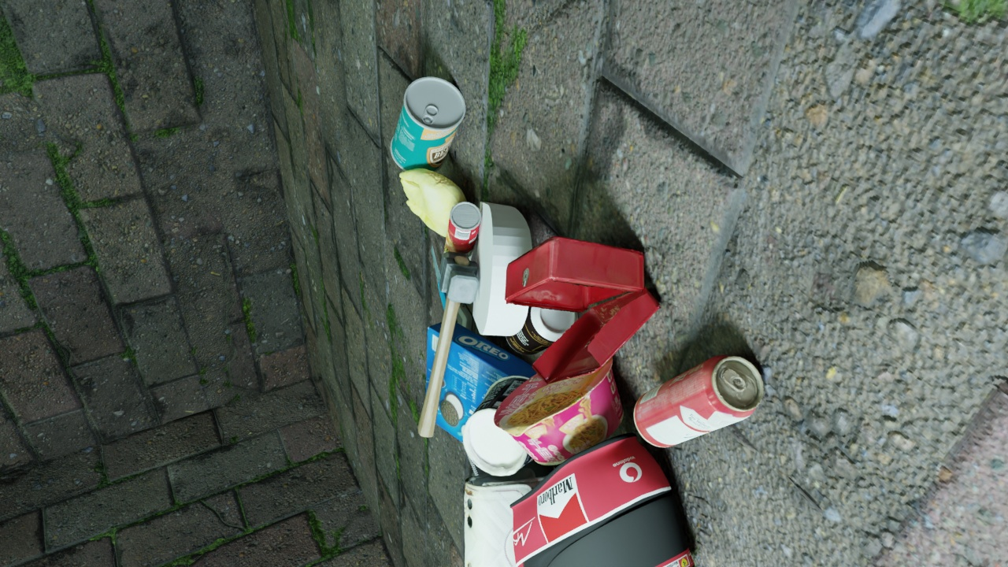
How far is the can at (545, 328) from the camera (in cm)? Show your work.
Endpoints: (507, 344), (577, 314)
Real size: about 11.0 cm
Apparent size = sqrt((577 - 507)^2 + (344 - 314)^2) = 76 px
Focal length: about 720 px
Distance from the camera = focal length * real size / apparent size = 720 * 11.0 / 76 = 104.2 cm
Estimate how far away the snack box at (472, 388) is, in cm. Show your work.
Endpoints: (458, 324), (458, 440)
Real size: about 20.5 cm
Apparent size = 440 - 324 = 116 px
Distance from the camera = focal length * real size / apparent size = 720 * 20.5 / 116 = 127.2 cm
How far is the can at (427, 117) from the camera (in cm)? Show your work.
Endpoints: (437, 77), (411, 169)
Real size: about 15.9 cm
Apparent size = sqrt((437 - 411)^2 + (169 - 77)^2) = 96 px
Distance from the camera = focal length * real size / apparent size = 720 * 15.9 / 96 = 119.2 cm
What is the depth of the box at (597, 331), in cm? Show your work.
Endpoints: (512, 303), (637, 250)
Real size: about 16.3 cm
Apparent size = sqrt((637 - 512)^2 + (303 - 250)^2) = 136 px
Distance from the camera = focal length * real size / apparent size = 720 * 16.3 / 136 = 86.3 cm
